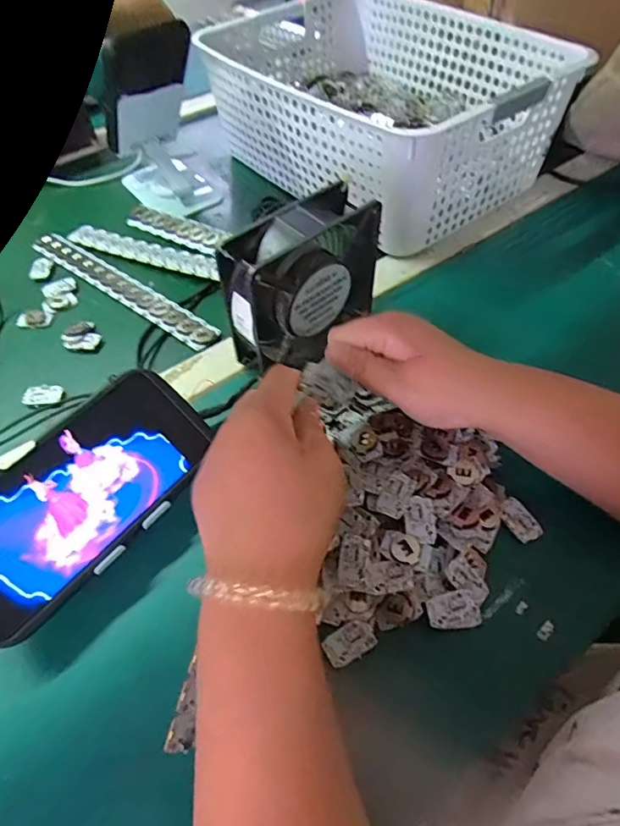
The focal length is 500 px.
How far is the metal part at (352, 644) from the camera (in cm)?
29.3
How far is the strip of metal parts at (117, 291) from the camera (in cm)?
49.2
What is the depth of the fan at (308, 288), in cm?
38.7
